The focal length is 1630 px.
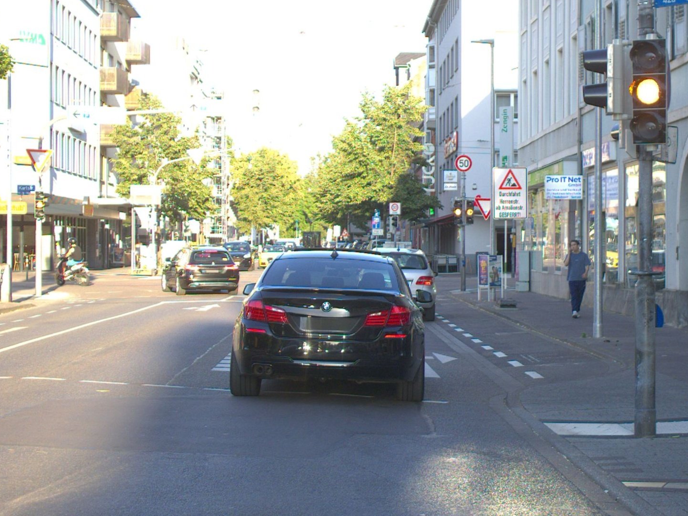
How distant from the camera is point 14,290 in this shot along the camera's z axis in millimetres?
43087

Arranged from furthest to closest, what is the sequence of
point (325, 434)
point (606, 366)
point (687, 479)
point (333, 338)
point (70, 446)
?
point (606, 366)
point (333, 338)
point (325, 434)
point (70, 446)
point (687, 479)

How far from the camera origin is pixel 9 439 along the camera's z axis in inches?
475

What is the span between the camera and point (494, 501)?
31.1 ft

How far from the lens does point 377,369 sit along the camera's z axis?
14.6 m

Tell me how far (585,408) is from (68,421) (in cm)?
498

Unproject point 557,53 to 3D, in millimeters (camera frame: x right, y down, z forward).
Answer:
(6575, -6284, 50211)

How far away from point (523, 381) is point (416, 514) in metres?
10.4

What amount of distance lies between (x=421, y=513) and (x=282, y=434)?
371 cm

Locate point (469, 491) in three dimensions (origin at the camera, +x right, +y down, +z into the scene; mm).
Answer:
(770, 1418, 9995)

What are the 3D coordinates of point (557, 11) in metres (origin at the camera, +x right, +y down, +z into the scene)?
(6.59, -7.57, 50.29)

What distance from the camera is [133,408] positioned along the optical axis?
14.3m

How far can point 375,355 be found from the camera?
47.9 ft

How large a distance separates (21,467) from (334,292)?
4.70 meters

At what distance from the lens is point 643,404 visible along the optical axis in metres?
15.6

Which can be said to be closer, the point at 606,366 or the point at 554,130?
the point at 606,366

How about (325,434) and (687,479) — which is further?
(325,434)

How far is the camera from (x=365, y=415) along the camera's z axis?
47.1 ft

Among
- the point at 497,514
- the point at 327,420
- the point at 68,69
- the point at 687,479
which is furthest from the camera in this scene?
the point at 68,69

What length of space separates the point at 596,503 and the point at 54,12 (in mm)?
67474

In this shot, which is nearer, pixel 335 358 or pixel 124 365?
pixel 335 358

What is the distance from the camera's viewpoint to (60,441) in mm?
11943

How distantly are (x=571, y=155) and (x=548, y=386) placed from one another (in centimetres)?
2917
